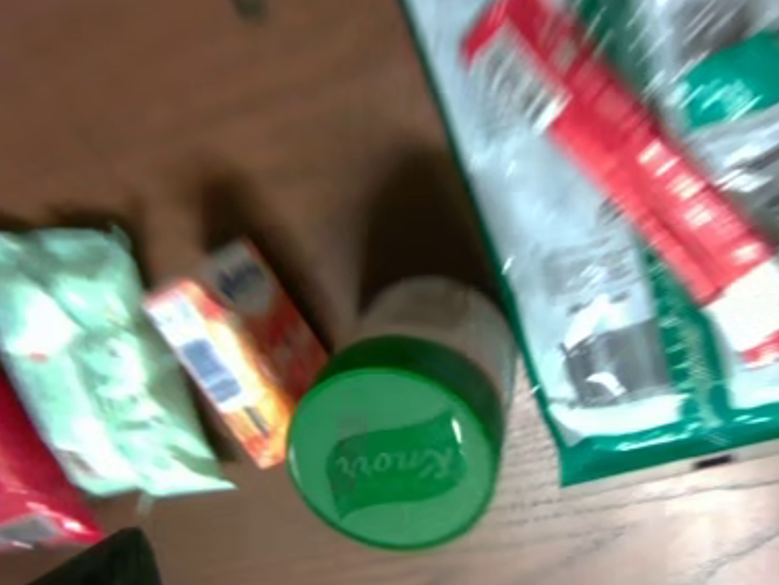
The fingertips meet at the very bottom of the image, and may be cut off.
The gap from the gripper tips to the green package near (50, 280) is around 239mm.
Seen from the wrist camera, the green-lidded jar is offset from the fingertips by 19mm left.
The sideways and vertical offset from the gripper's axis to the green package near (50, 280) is 163mm left and 20mm down.
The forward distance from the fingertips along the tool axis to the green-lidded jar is 95mm.
